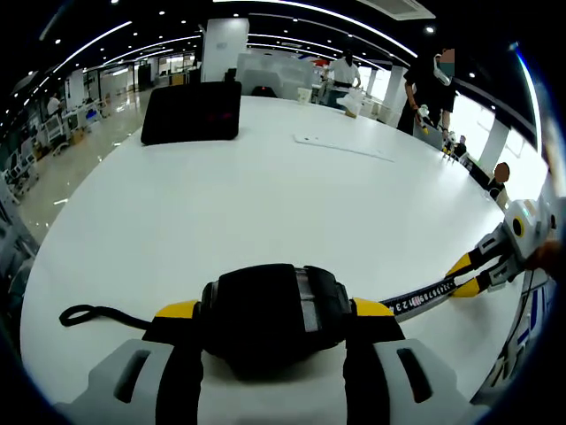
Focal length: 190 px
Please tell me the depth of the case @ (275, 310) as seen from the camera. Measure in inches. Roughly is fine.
3 inches
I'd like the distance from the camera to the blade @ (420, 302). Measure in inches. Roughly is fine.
6 inches
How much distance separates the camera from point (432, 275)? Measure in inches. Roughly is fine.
7 inches
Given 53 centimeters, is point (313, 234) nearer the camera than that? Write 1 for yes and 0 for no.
1
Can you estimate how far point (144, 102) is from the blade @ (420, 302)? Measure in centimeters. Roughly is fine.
538 centimeters
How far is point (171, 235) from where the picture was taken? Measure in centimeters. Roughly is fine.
18 centimeters
